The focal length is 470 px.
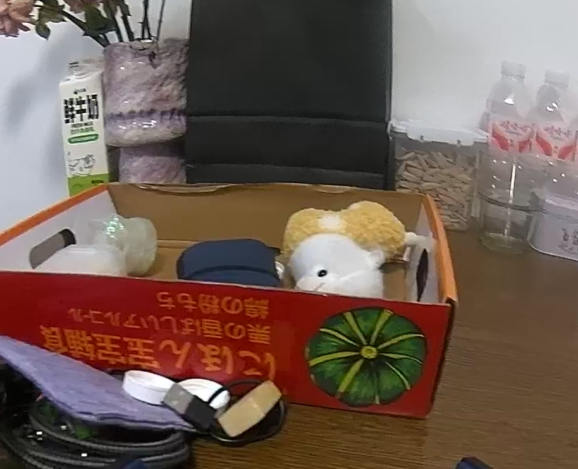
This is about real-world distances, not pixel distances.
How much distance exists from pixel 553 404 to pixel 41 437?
10.94 inches

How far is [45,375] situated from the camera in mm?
165

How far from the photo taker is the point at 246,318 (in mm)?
229

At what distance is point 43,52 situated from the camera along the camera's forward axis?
75.4 cm

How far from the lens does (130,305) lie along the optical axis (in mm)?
242

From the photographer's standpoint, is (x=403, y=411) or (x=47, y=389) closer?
(x=47, y=389)

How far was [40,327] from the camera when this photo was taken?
265 millimetres

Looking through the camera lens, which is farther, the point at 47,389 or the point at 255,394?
the point at 255,394

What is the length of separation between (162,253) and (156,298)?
0.240 metres

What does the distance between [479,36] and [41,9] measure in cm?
59.1

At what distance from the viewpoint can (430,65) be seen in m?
0.607

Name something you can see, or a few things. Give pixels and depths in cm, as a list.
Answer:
- purple cloth pouch (67, 380): 17.5 cm
- beige plug (250, 408): 20.7 cm
- red cardboard box (200, 335): 24.0 cm
- milk carton (83, 136): 66.6 cm
- dark blue case (231, 266): 31.3 cm
- plush toy (339, 260): 33.0 cm

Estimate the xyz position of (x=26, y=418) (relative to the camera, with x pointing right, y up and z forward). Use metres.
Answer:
(-0.115, -0.073, 0.169)

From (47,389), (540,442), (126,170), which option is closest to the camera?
(47,389)

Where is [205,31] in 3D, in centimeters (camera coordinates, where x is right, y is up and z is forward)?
(-10.5, 26.8, 56.4)

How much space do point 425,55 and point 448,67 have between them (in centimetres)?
3.4

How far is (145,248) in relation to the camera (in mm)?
398

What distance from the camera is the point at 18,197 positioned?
0.867 meters
